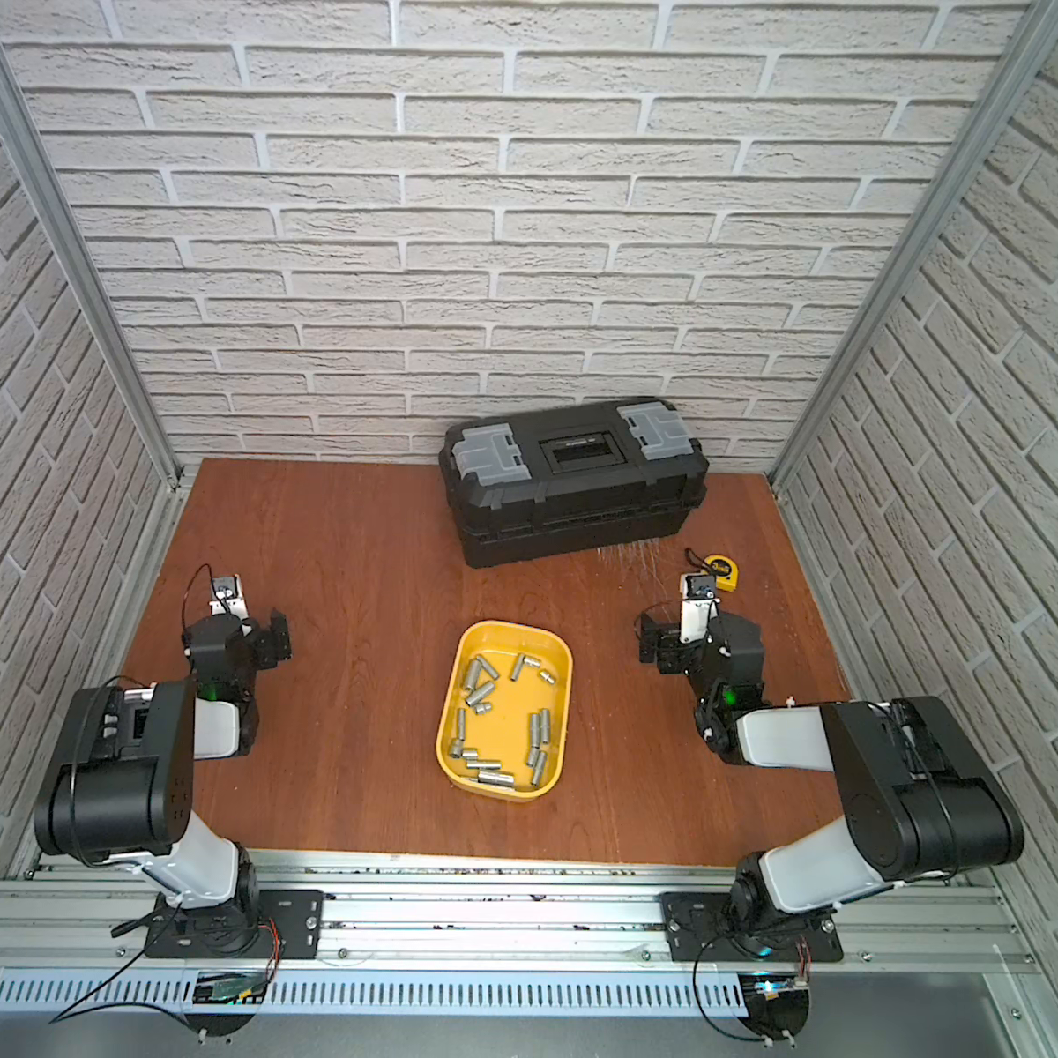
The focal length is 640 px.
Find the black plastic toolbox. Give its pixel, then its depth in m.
(534, 488), 0.974 m
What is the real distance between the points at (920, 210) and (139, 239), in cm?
109.2
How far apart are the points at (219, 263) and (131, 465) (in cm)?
40.6
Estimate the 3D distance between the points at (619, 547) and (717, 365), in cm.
35.1
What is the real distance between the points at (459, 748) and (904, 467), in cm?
76.4
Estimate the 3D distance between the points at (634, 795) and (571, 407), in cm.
65.2
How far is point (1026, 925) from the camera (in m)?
0.75
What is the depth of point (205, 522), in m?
1.17
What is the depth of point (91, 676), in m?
1.01
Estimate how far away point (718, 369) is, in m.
1.10
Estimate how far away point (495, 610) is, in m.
1.05
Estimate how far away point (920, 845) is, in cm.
44.8
